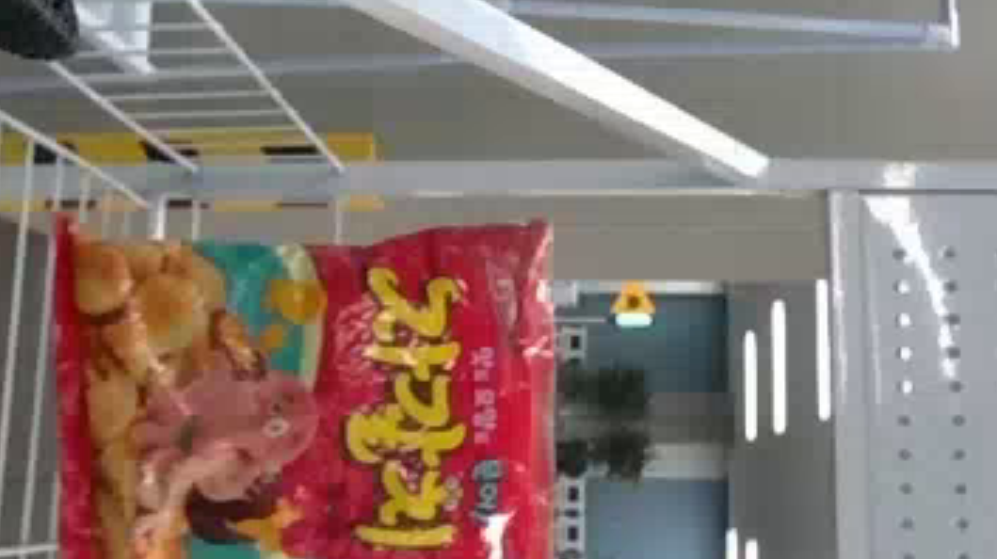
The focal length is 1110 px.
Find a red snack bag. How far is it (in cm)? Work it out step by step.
Position in the image: (278, 407)
Edges: (63, 420), (552, 420)
Span in pixels = 552 − 63 = 489 px
Real span ≈ 21.6 cm
Depth = focal length × real span / span in pixels = 1110 × 21.6 / 489 = 49.0 cm
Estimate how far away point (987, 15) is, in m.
1.556
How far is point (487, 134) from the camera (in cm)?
162.3
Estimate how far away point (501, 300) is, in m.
0.512
